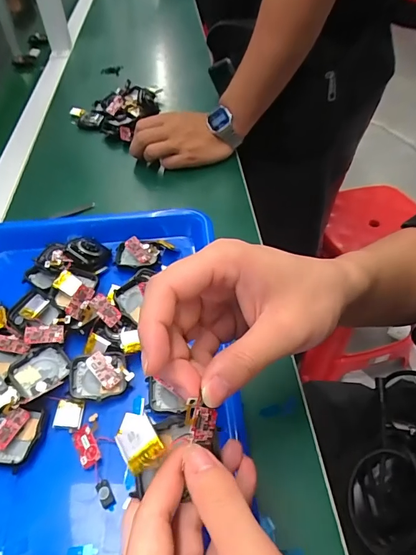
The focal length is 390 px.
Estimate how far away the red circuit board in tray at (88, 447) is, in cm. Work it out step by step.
Endpoints: (80, 427), (94, 467)
Actual span ≈ 2.9 cm
Span in the image = √((94 − 80)² + (467 − 427)²) = 42 px
Depth = focal length × actual span / span in the image = 390 × 2.9 / 42 = 26.9 cm
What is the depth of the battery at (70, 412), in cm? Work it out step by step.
Endpoints: (70, 400), (66, 428)
Actual span ≈ 2.1 cm
Span in the image = √((70 − 66)² + (428 − 400)²) = 28 px
Depth = focal length × actual span / span in the image = 390 × 2.1 / 28 = 29.2 cm
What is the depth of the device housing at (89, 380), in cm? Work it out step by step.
Endpoints: (69, 382), (128, 382)
Actual span ≈ 4.6 cm
Span in the image = 128 − 69 = 59 px
Depth = focal length × actual span / span in the image = 390 × 4.6 / 59 = 30.4 cm
